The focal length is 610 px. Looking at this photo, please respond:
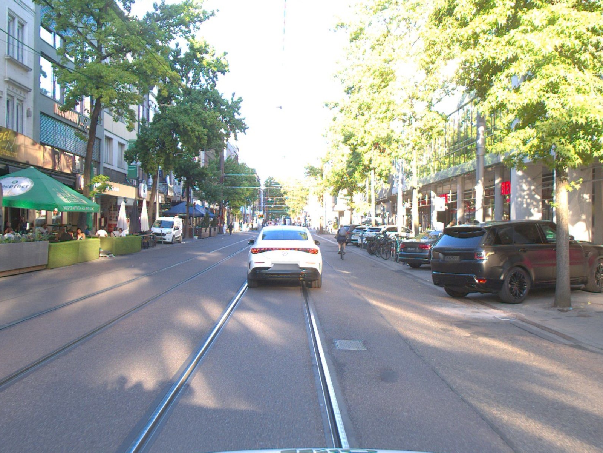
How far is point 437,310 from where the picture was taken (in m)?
11.6

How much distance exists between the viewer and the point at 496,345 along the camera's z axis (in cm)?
827

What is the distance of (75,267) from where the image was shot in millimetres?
21384

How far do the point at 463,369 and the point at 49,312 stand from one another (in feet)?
23.5

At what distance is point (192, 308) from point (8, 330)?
3.28 metres

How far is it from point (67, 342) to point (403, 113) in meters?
21.5

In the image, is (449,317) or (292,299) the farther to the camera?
(292,299)

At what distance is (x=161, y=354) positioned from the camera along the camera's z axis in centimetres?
722

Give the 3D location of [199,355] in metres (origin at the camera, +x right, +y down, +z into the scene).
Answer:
(-1.18, 1.42, 7.05)

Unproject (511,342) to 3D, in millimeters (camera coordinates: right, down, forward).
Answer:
(2971, 1558, 8651)

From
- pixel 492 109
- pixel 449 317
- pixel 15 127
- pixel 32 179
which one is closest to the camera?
pixel 449 317

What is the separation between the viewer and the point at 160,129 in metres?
38.7

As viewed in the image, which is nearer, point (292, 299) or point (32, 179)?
point (292, 299)

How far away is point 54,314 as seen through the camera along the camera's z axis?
406 inches

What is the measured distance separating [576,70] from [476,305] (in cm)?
507

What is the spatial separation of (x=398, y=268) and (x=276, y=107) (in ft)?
25.3

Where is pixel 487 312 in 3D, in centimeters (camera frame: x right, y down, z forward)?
(363, 159, 1191)

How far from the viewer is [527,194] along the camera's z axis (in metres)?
24.4

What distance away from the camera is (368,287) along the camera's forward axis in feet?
51.2

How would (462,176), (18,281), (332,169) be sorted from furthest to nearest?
(332,169), (462,176), (18,281)

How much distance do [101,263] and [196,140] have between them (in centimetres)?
1545

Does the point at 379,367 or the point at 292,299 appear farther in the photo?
the point at 292,299

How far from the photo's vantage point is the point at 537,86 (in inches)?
453
